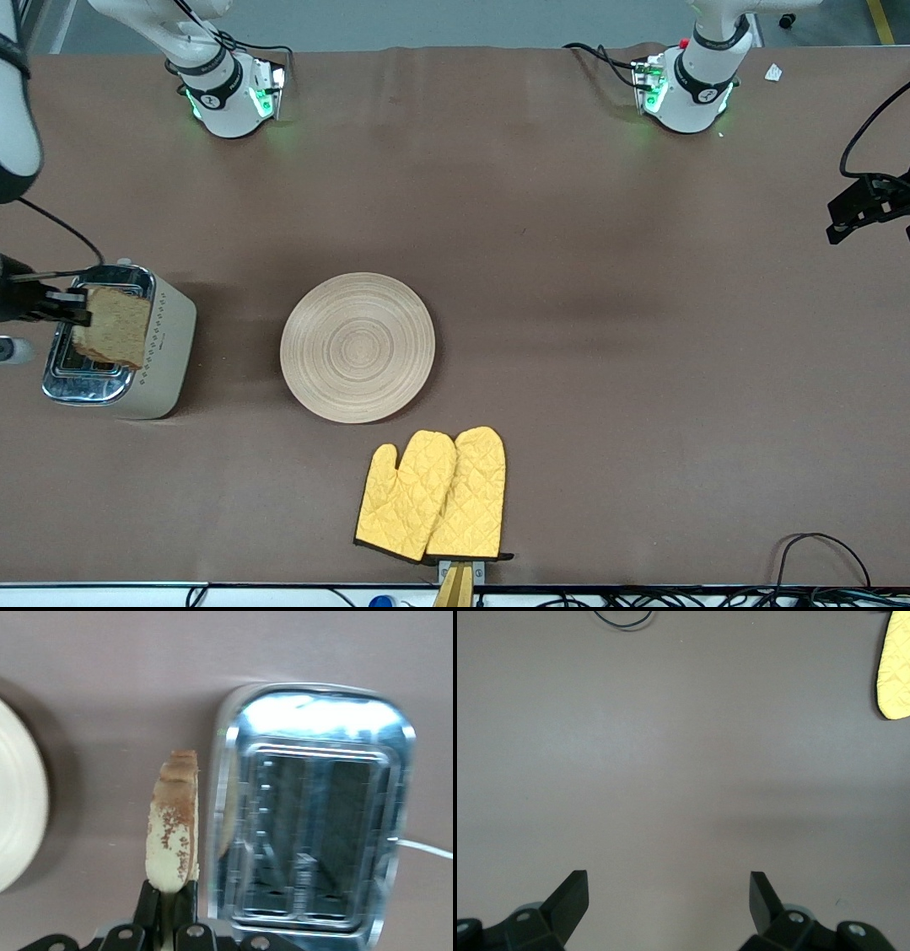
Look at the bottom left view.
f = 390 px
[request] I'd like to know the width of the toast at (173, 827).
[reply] 0.020 metres
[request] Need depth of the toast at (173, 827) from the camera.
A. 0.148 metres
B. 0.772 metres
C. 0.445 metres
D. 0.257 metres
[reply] A
